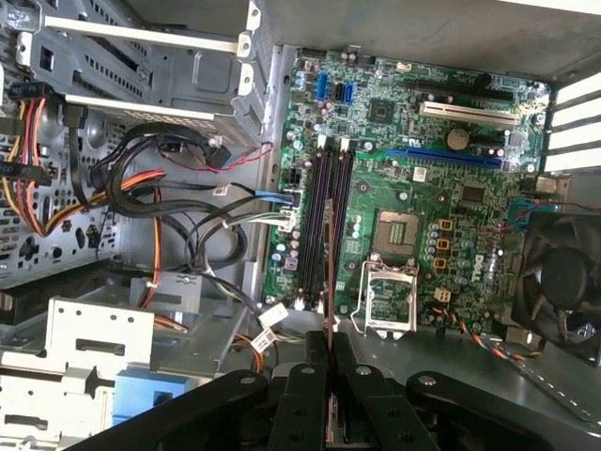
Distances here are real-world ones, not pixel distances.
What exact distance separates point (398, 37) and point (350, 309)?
0.243 metres

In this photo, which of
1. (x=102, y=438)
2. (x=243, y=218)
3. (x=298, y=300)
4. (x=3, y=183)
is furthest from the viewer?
(x=298, y=300)

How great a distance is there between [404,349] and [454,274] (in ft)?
0.302

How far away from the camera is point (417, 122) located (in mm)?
344

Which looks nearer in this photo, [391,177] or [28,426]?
[28,426]

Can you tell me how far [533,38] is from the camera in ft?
0.904

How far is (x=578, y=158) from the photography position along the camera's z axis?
30.7 cm

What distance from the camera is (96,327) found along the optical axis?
8.28 inches

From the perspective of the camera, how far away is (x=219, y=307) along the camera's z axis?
0.339 meters

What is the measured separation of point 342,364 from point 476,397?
0.040m

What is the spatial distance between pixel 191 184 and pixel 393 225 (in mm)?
196

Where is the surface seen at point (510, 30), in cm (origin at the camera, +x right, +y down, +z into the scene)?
(15.4, -14.6, 26.9)

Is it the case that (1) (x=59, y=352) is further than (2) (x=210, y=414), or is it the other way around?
(1) (x=59, y=352)

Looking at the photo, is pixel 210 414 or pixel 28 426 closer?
pixel 210 414

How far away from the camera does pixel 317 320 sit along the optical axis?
36.4cm

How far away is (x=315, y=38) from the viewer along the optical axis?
12.61 inches

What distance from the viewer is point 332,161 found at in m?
0.341

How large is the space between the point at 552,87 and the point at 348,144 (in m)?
0.201

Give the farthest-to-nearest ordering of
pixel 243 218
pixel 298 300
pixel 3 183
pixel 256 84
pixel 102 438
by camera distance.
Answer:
pixel 298 300 → pixel 243 218 → pixel 256 84 → pixel 3 183 → pixel 102 438

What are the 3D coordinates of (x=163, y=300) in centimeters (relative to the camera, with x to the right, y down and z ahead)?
(-11.6, 6.0, 31.2)

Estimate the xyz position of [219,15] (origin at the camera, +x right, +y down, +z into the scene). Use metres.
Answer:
(-0.067, -0.174, 0.300)

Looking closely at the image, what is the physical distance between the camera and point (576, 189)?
0.305m
